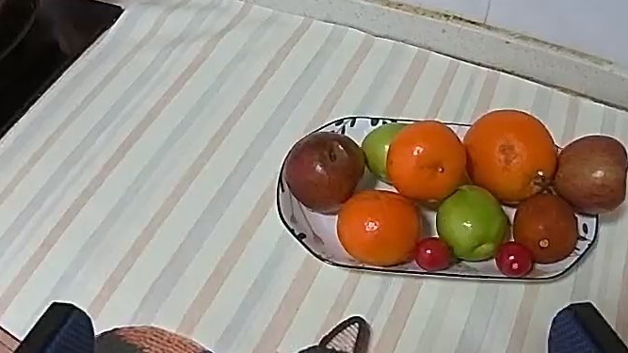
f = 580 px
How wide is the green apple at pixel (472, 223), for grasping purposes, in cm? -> The physical width of the green apple at pixel (472, 223) comes out to 5.1 cm.
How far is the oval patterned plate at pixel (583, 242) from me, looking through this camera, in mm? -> Looking through the camera, the oval patterned plate at pixel (583, 242) is about 433 mm away.
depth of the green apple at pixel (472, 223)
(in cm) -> From the lens, the green apple at pixel (472, 223) is about 41.7 cm away.
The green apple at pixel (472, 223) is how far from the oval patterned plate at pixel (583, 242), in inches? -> The oval patterned plate at pixel (583, 242) and the green apple at pixel (472, 223) sit about 4.2 in from each other.
